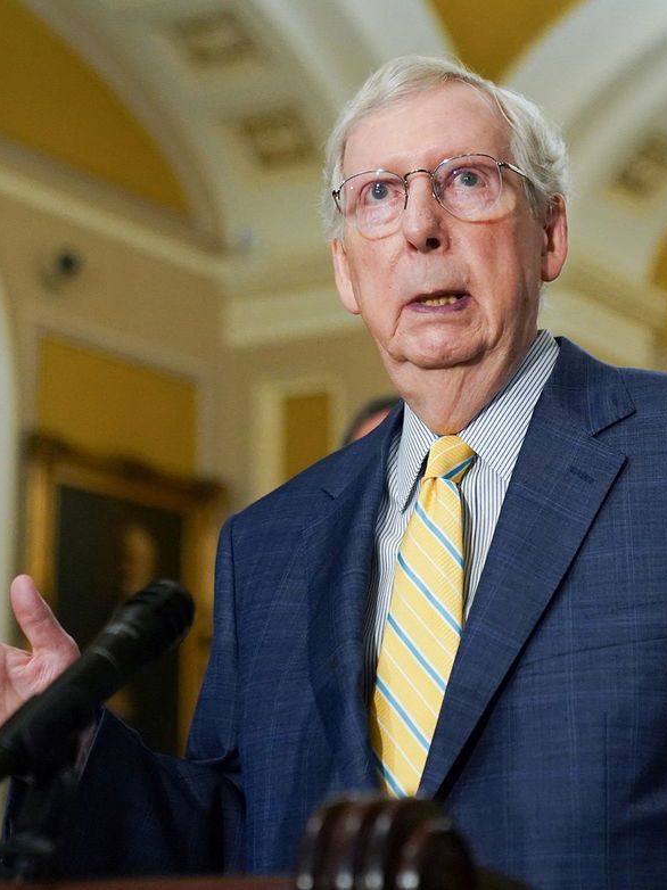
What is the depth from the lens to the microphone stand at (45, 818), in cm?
151.7
